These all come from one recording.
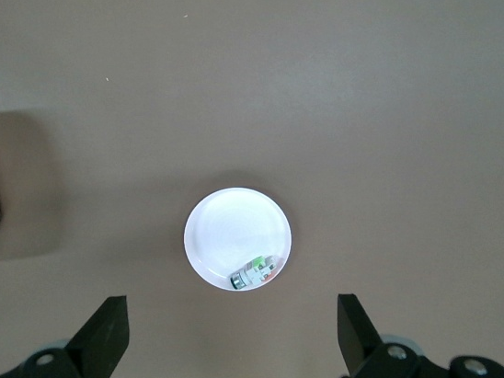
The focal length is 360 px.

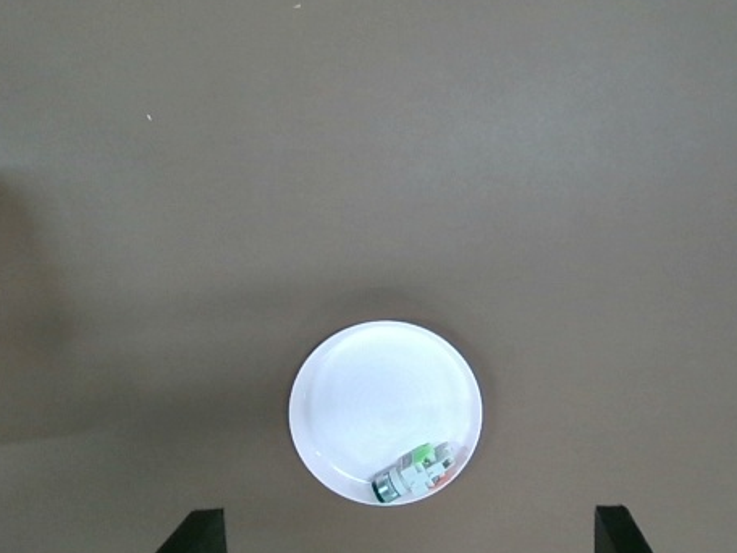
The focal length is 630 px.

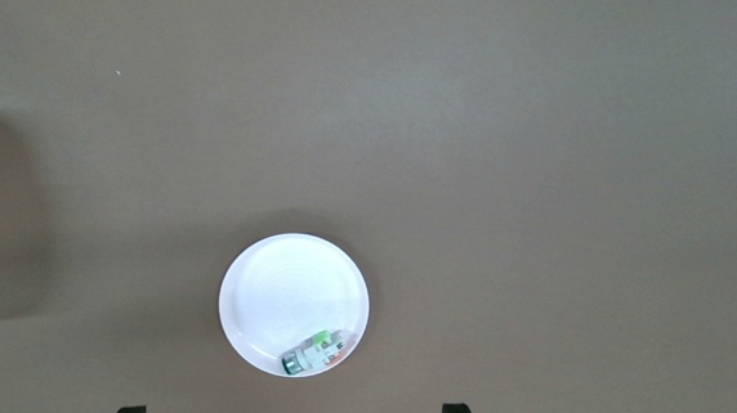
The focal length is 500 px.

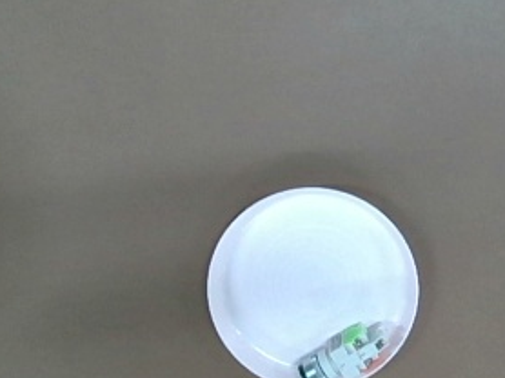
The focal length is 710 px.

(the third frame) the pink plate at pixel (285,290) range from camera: 62.4 centimeters
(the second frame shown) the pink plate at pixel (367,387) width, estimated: 18.6 centimeters
